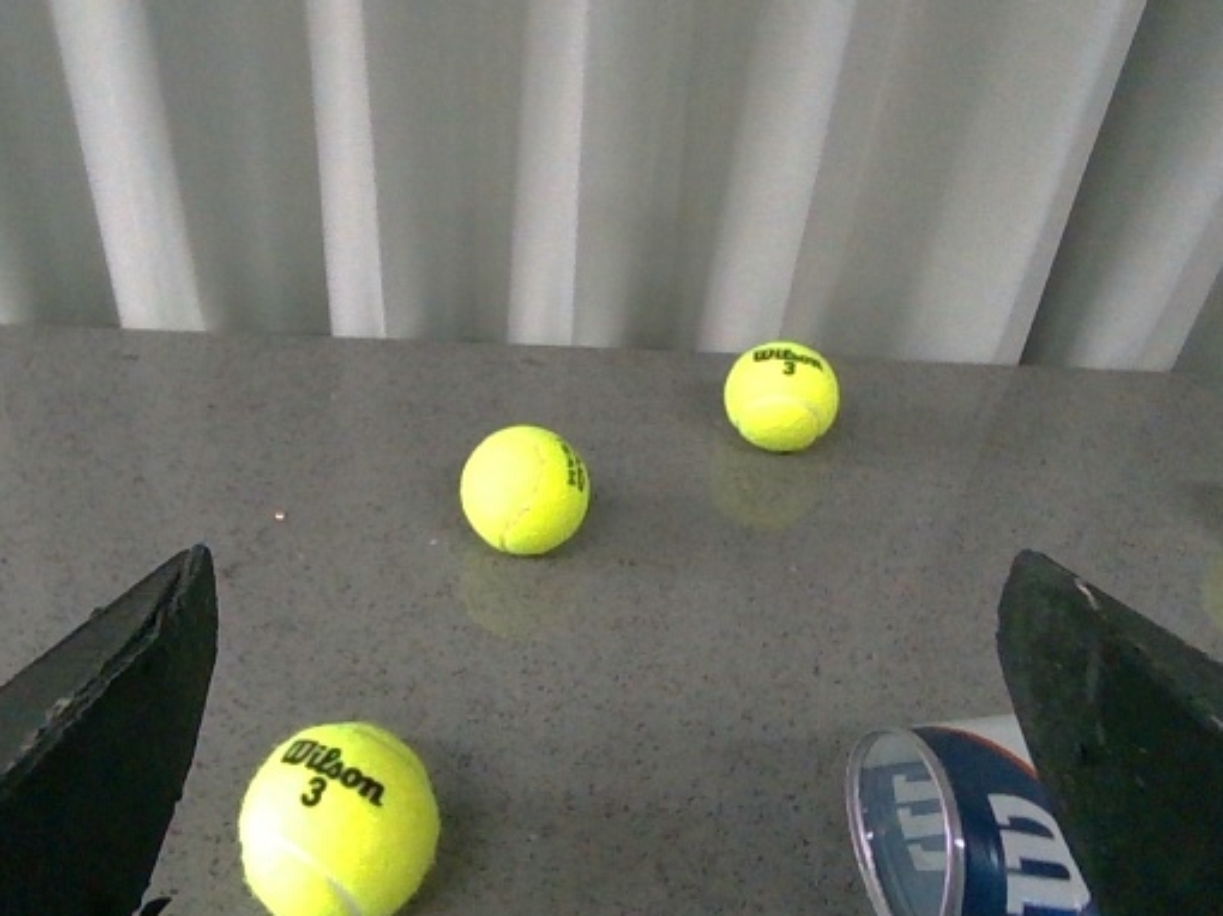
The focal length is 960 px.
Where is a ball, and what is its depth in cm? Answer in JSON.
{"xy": [339, 811], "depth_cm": 30.5}
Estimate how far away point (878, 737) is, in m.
0.357
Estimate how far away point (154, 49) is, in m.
0.590
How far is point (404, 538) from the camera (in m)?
0.512
